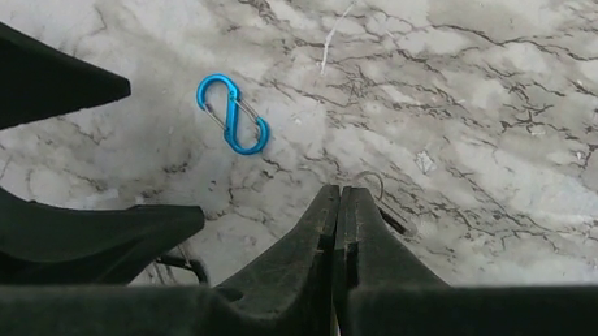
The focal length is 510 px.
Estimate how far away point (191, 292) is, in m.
0.035
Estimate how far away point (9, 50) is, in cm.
20.8
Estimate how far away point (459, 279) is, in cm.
24.5
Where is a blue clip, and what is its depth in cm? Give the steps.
Location: (229, 129)
Edges: (203, 79), (261, 150)
Apparent size = √((261 - 203)² + (150 - 79)²) = 92 px
True size ≈ 5.2 cm
Depth = focal length · true size / apparent size = 510 · 5.2 / 92 = 28.8 cm
